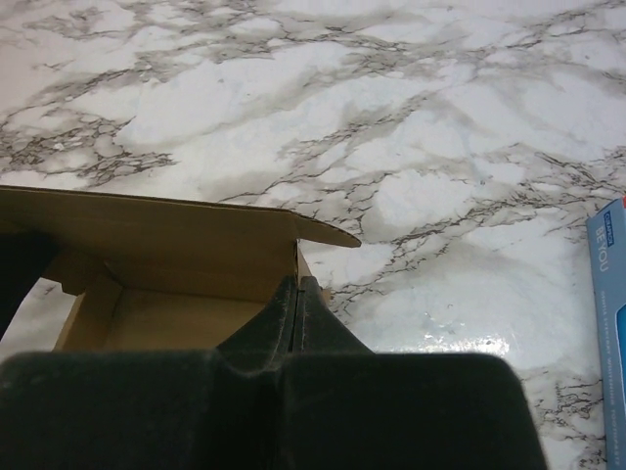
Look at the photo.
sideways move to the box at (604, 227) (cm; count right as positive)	17.9
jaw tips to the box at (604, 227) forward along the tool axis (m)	0.067
